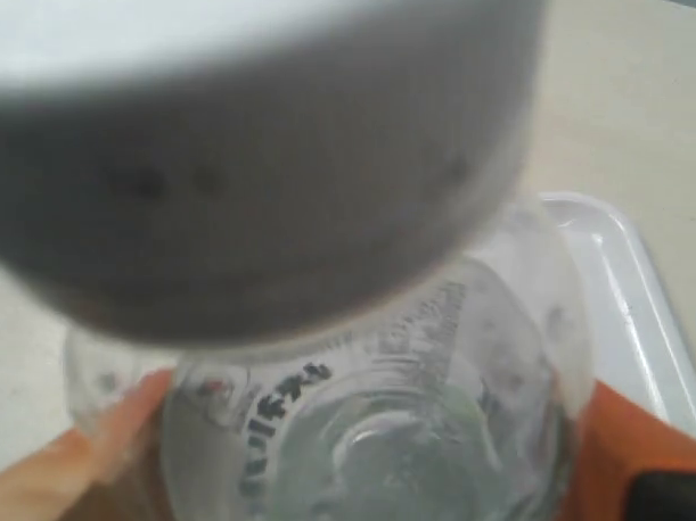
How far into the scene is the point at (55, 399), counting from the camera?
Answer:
27.3 centimetres
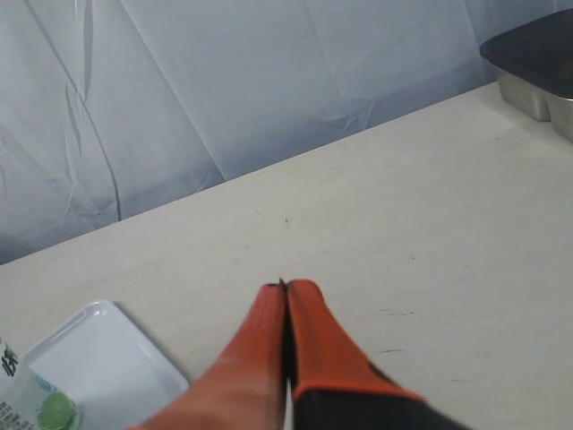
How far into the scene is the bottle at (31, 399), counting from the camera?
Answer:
36.8 centimetres
